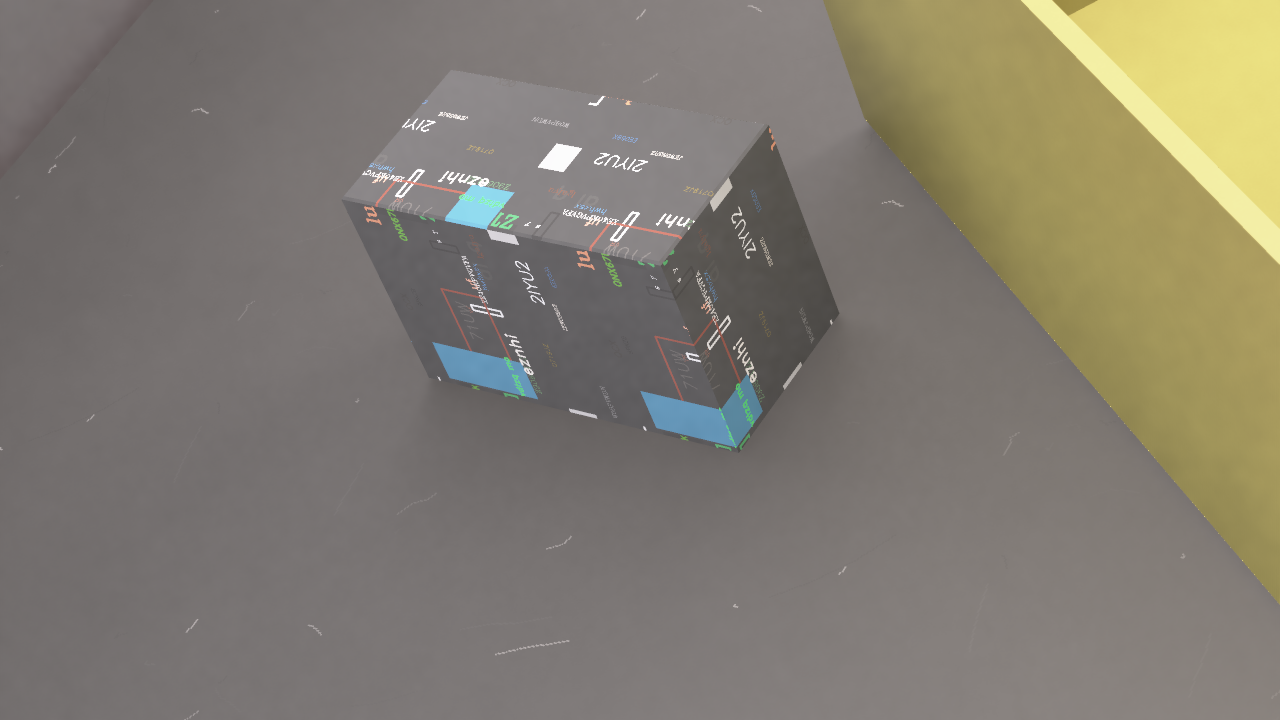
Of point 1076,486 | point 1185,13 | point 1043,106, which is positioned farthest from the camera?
point 1185,13

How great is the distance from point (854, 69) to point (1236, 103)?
121mm

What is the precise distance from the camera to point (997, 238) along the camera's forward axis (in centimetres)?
101.4

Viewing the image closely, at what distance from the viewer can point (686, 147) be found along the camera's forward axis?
39.54 inches

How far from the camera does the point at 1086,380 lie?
3.274 feet

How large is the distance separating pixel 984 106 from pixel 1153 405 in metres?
0.10

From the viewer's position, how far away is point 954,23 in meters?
0.93

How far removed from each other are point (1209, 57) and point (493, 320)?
24.1 cm

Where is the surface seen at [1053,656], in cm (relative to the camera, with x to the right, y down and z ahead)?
(11.2, 8.0, 92.6)

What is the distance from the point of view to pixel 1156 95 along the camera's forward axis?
107.1 cm

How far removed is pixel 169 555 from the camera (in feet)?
3.51

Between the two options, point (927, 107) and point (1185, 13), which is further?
point (1185, 13)

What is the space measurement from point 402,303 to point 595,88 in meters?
0.14

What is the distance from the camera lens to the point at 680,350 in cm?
99.7

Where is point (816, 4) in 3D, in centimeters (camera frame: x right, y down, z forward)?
(6.0, -12.2, 117.0)

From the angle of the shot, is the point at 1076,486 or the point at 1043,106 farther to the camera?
the point at 1076,486

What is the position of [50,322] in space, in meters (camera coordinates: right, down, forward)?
(-0.203, -0.013, 1.176)

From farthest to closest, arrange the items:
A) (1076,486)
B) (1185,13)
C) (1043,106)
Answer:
1. (1185,13)
2. (1076,486)
3. (1043,106)

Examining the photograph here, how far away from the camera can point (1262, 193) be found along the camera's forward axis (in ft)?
3.36

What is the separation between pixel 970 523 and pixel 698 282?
0.10 m

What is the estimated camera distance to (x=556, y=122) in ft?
3.39

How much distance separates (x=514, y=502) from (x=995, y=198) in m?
0.17
